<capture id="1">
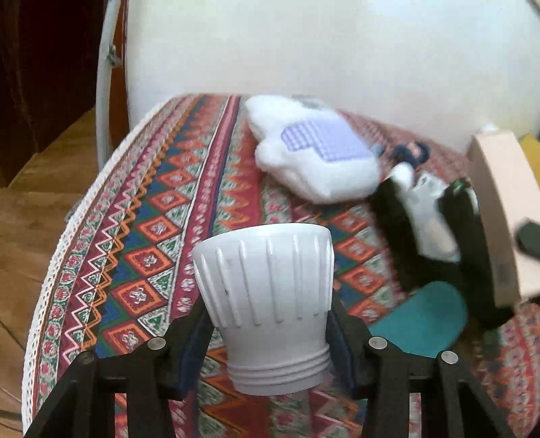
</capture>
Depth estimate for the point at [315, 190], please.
approximately 7.9 in
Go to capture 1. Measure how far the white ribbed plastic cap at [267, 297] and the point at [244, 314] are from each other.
approximately 0.5 in
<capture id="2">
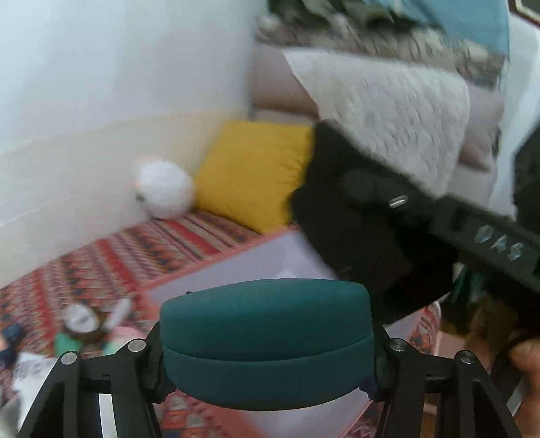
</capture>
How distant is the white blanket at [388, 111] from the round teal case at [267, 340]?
approximately 28.1 in
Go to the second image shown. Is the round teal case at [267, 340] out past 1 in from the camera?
yes
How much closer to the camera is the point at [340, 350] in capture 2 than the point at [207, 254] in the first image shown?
0.9 in
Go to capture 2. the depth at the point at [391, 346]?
approximately 2.7 in
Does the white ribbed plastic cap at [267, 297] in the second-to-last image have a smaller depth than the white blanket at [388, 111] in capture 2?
yes
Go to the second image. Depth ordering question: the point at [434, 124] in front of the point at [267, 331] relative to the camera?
no
